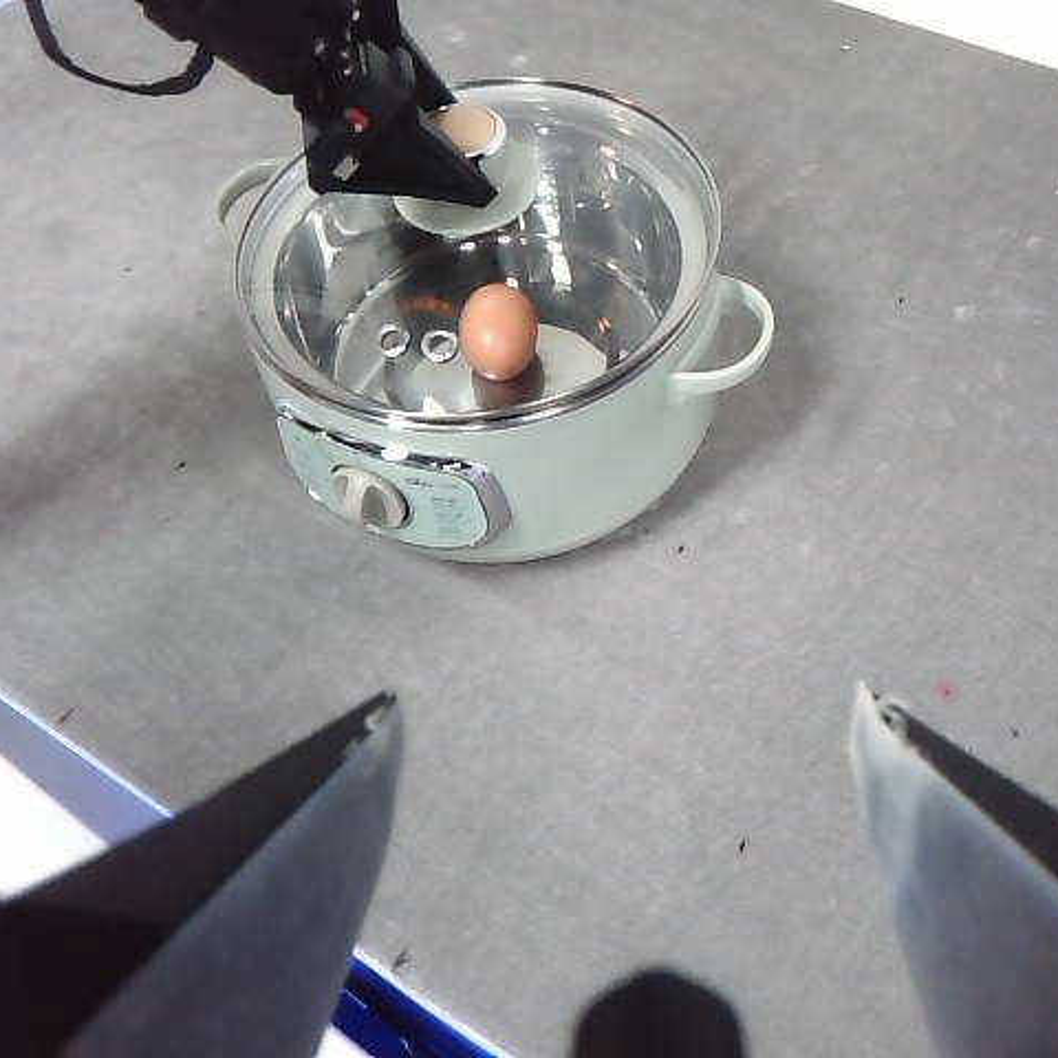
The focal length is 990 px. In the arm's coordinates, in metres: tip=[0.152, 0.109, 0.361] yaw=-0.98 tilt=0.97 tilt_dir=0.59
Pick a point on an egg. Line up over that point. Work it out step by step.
Egg: pixel (501, 331)
Where the gripper would land: (632, 1051)
Offset right in the image ≈ -0.073 m
Offset up in the image ≈ 0.320 m
Image right, in the arm's axes = (cos(yaw), sin(yaw)) = (cos(-0.98), sin(-0.98)) = (0.557, -0.830)
Image up, in the arm's axes = (-sin(yaw), cos(yaw)) = (0.830, 0.557)
Move = offset right × image right + offset up × image up = -0.073 × (0.557, -0.830) + 0.320 × (0.830, 0.557) = (0.225, 0.239) m
Goal = tip + move = (0.152, 0.109) + (0.225, 0.239) = (0.377, 0.348) m
Length of the move = √(0.225² + 0.239²) = 0.328 m
Already lined up (within 0.02 m)? 0.328 ≥ 0.02, so no
